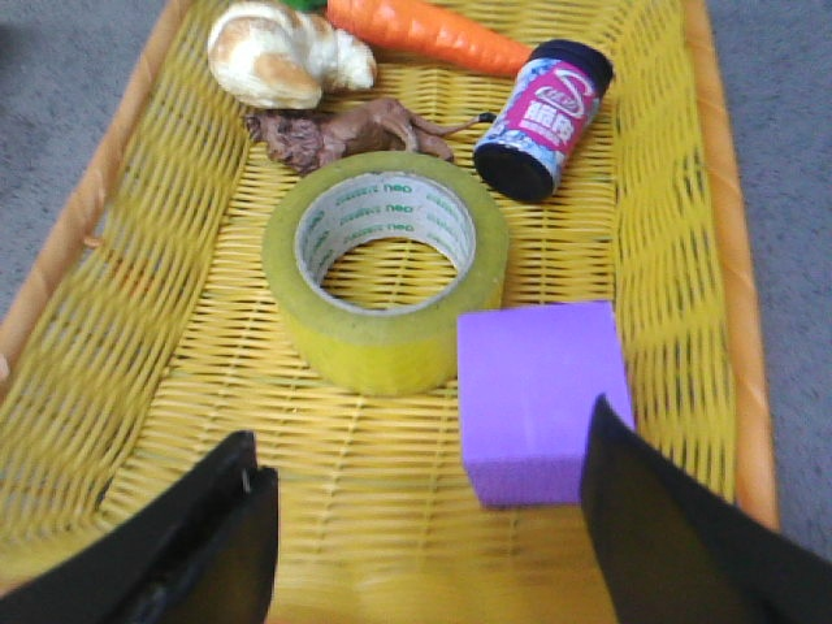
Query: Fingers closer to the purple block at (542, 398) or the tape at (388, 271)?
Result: Closer one's the purple block.
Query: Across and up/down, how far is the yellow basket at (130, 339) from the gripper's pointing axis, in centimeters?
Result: Move 13.4 centimetres left and 5.2 centimetres down.
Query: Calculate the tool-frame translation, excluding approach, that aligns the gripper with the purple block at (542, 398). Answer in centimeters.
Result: Move the gripper 4.1 centimetres right and 4.0 centimetres down.
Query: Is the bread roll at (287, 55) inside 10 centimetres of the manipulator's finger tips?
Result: No
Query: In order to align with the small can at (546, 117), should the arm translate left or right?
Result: Right, that's it.
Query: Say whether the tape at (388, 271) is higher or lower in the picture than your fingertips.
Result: In the picture, the tape at (388, 271) appears higher than the fingertips.
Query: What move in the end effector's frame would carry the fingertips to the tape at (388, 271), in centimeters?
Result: Using the gripper's own axes, the move from the fingertips to the tape at (388, 271) is 1.7 centimetres left, 3.5 centimetres down and 22.4 centimetres forward.
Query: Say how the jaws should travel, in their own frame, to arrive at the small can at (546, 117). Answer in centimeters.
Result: In the end effector's frame, the offset from the fingertips to the small can at (546, 117) is 6.4 centimetres right, 4.2 centimetres up and 24.2 centimetres forward.
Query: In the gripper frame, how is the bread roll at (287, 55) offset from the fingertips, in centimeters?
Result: Using the gripper's own axes, the move from the fingertips to the bread roll at (287, 55) is 6.8 centimetres left, 7.1 centimetres up and 25.2 centimetres forward.
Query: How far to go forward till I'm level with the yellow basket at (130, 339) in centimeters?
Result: Close to 17.2 centimetres.
